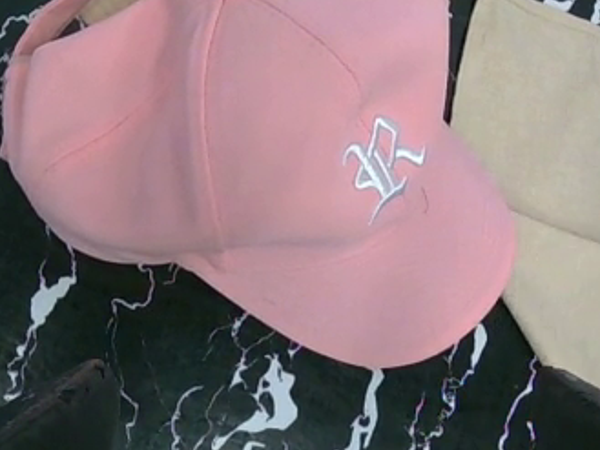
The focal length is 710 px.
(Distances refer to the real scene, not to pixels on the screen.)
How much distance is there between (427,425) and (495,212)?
0.128 metres

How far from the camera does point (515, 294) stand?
42.8 cm

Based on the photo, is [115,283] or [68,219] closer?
[68,219]

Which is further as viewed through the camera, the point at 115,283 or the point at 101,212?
the point at 115,283

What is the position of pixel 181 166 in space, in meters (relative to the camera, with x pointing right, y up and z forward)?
(-0.048, 0.023, 0.295)

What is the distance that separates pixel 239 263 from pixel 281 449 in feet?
0.349

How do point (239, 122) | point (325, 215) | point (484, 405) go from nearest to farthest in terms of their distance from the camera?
1. point (239, 122)
2. point (325, 215)
3. point (484, 405)

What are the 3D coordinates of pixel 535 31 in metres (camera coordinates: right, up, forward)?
(0.157, 0.128, 0.476)

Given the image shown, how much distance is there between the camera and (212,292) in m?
0.375

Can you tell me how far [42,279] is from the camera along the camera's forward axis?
0.350m

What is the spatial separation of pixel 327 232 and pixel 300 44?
0.082 metres

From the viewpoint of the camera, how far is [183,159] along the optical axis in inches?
11.54

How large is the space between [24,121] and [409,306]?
0.204 meters

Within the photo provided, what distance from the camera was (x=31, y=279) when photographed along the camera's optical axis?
0.349 m

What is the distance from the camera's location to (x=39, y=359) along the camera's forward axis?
13.48 inches

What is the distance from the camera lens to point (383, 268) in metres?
0.359

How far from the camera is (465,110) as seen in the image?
0.447m

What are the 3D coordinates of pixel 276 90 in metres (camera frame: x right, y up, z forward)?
(-0.009, 0.052, 0.284)

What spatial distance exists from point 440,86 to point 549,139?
0.162 m

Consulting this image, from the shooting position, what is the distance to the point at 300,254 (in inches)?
13.33

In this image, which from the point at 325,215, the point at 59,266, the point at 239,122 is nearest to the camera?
the point at 239,122

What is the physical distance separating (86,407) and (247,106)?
0.580ft

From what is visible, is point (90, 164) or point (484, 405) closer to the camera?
point (90, 164)
